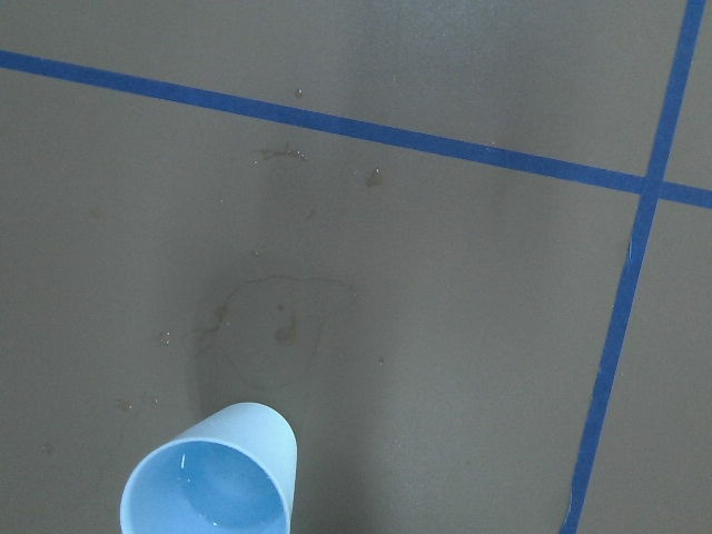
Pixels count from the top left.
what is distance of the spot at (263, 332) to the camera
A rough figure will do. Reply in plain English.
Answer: Depth: 12 inches.
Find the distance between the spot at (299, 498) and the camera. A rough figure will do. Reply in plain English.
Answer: 12 inches or so.
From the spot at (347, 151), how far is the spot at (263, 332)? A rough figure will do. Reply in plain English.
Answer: They're about 5 inches apart.
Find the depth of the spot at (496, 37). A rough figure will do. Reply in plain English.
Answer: 11 inches from the camera.
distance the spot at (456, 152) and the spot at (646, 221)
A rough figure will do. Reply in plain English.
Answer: I get 4 inches.
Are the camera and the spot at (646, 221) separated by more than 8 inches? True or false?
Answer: True.
